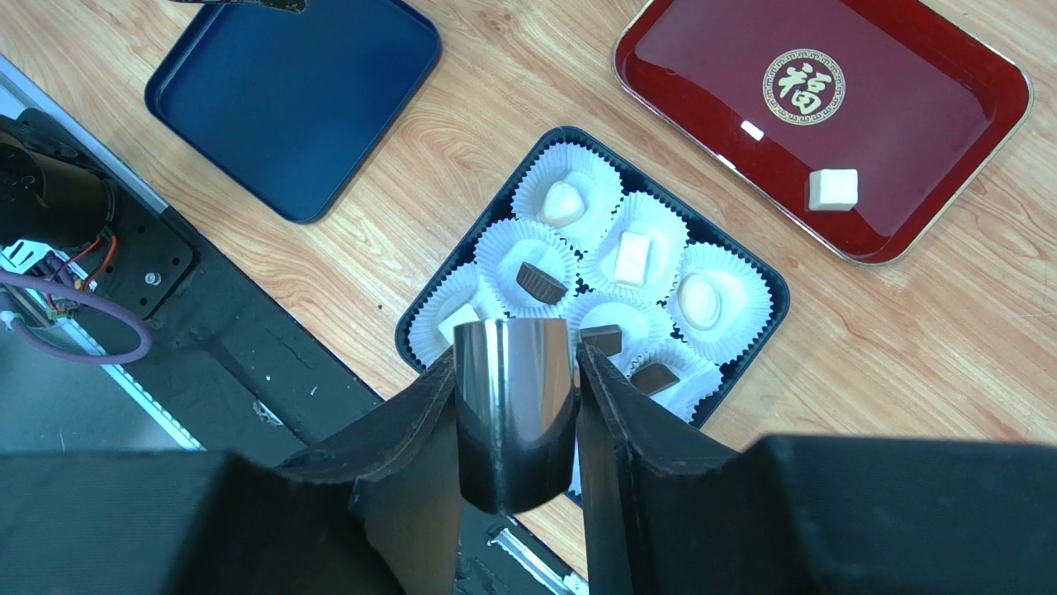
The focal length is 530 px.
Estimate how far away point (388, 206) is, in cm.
40.2
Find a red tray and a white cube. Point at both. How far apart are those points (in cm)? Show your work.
Red tray: pixel (904, 104), depth ~ 36.2 cm
White cube: pixel (835, 183), depth ~ 35.0 cm
Offset in the image plane ~ 7.9 cm
Depth offset = 36.2 - 35.0 = 1.2 cm
Straight-line distance = sqrt(offset in the image plane**2 + depth offset**2) = sqrt(7.9**2 + 1.2**2) = 8.0 cm
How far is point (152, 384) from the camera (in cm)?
40.8
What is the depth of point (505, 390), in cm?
11.2
